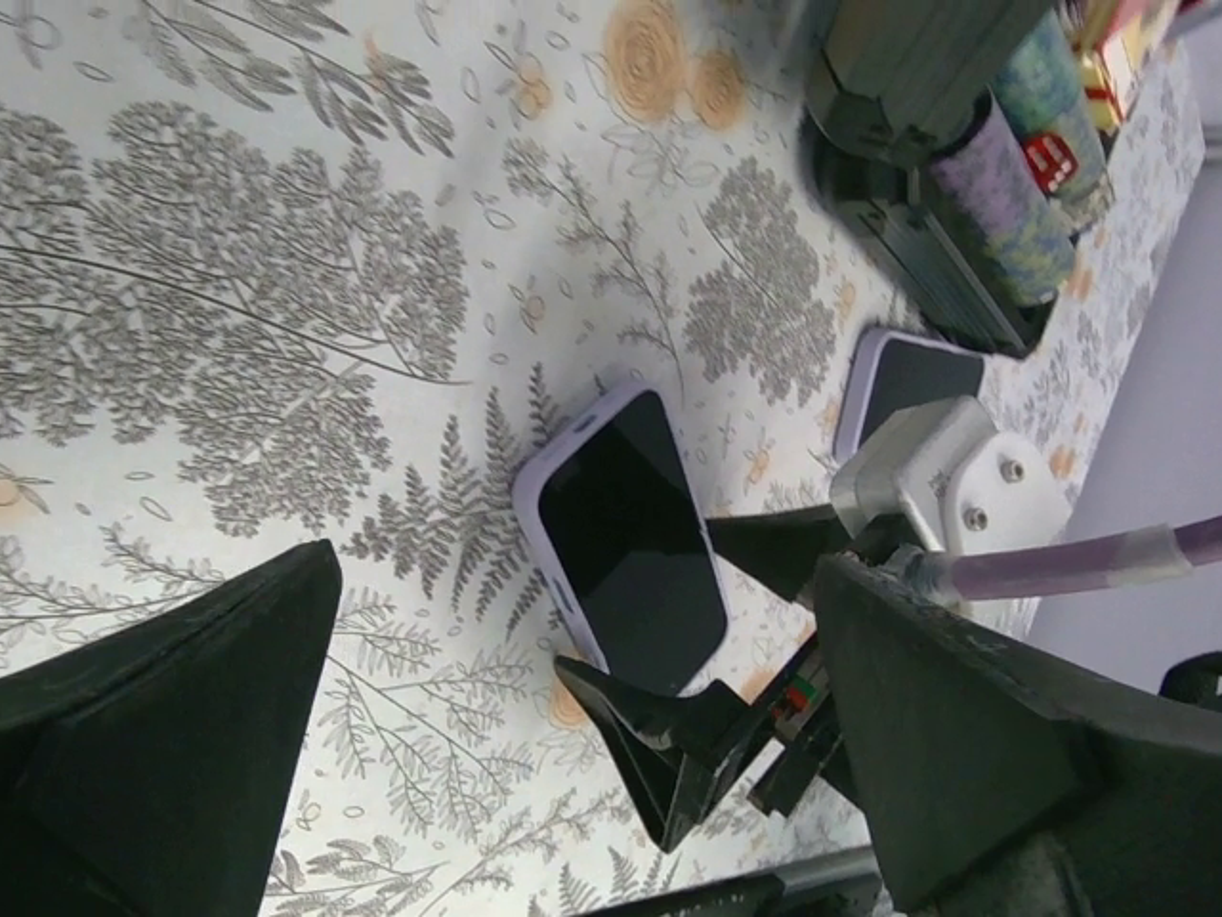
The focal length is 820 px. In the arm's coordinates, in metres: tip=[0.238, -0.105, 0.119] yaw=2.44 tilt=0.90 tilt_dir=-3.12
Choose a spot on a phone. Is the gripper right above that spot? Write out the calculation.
Phone: pixel (608, 511)
Spot straight below the gripper: (294, 440)
Gap right in the image ≈ 0.111 m
Gap up in the image ≈ -0.048 m
Image right, in the arm's axes = (cos(yaw), sin(yaw)) = (cos(2.44), sin(2.44)) = (-0.764, 0.645)
Image up, in the arm's axes = (-sin(yaw), cos(yaw)) = (-0.645, -0.764)
Move = gap right × image right + gap up × image up = 0.111 × (-0.764, 0.645) + (-0.048) × (-0.645, -0.764) = (-0.054, 0.108) m
Target = tip + move = (0.238, -0.105) + (-0.054, 0.108) = (0.184, 0.003) m
Length of the move = √((-0.054)² + 0.108²) = 0.121 m
Lined up (within 0.02 m)? 0.121 ≥ 0.02, so no
